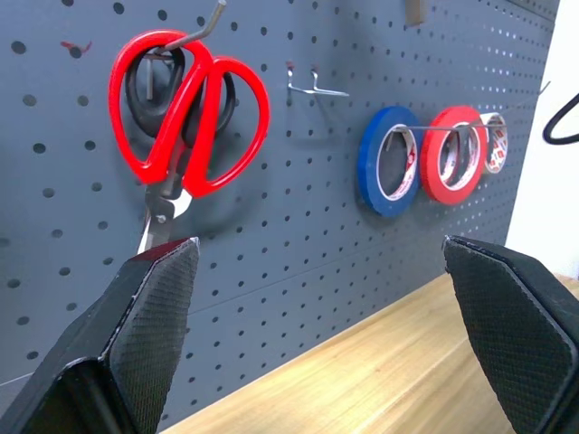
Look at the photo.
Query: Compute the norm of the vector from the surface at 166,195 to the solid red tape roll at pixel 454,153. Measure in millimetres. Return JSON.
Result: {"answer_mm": 382}
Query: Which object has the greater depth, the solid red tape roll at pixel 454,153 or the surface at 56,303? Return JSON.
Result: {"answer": "solid red tape roll at pixel 454,153"}
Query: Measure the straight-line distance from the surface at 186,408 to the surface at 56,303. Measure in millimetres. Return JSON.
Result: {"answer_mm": 165}
